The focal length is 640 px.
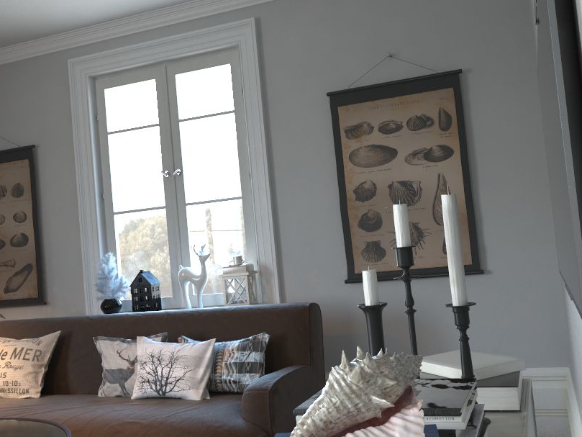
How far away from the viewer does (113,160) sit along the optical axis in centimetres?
443

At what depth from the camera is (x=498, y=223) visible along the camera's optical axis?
346 cm

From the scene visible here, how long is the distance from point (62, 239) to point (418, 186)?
2.53m

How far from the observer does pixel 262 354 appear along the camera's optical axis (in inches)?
124

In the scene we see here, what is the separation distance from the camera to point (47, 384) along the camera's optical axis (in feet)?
12.2

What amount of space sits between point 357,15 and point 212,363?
2158 millimetres

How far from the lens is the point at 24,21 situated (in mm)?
4183

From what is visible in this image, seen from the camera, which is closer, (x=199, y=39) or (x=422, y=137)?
(x=422, y=137)

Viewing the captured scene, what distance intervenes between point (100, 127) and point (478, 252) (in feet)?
8.80

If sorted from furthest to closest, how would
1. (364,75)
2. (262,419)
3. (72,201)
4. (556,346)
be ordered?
1. (72,201)
2. (364,75)
3. (556,346)
4. (262,419)

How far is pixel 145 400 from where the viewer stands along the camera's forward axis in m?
3.14

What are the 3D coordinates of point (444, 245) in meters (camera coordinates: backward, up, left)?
(-3.53, -0.15, -0.86)

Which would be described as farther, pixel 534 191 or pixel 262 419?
pixel 534 191

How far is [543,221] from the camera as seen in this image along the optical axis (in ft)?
11.1

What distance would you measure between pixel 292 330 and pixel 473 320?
104 cm

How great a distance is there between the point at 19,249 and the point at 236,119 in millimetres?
1876

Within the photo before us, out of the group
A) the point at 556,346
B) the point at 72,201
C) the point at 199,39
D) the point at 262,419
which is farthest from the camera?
the point at 72,201

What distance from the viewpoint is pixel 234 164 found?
13.4ft

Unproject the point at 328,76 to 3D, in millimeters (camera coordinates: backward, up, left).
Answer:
(-3823, 853, -225)

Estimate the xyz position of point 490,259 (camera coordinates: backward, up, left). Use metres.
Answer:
(-3.48, -0.22, -1.09)

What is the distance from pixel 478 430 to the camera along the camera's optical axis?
101 cm

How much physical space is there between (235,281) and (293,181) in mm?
699

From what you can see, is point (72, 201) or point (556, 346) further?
point (72, 201)
